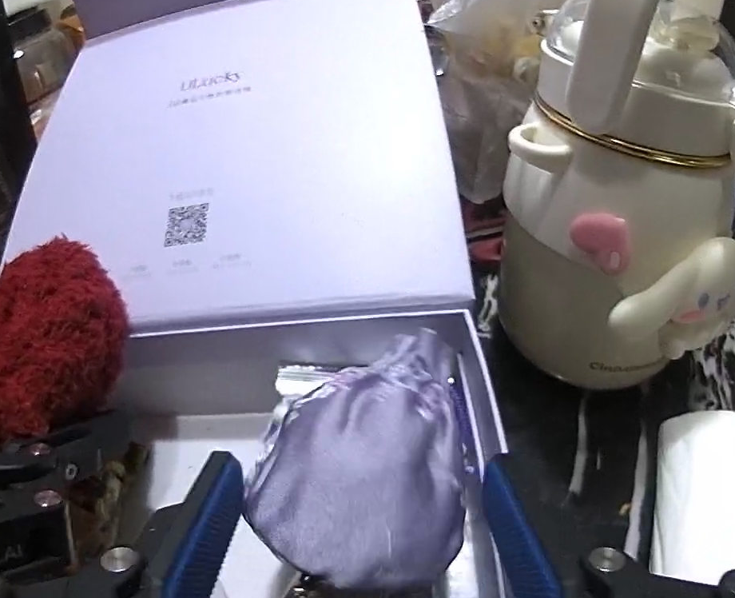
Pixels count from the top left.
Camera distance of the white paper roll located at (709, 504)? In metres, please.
Looking through the camera, the white paper roll located at (709, 504) is about 0.14 metres away.
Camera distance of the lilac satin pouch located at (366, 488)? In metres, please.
Looking through the camera, the lilac satin pouch located at (366, 488) is about 0.11 metres away.
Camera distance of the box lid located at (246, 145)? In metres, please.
Looking through the camera, the box lid located at (246, 145) is about 0.21 metres away.
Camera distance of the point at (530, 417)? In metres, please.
Looking through the camera, the point at (530, 417) is about 0.20 metres away.
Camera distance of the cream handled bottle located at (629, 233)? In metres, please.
Looking through the camera, the cream handled bottle located at (629, 233) is about 0.14 metres away.
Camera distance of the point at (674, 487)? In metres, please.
Looking through the camera, the point at (674, 487) is about 0.15 metres away.
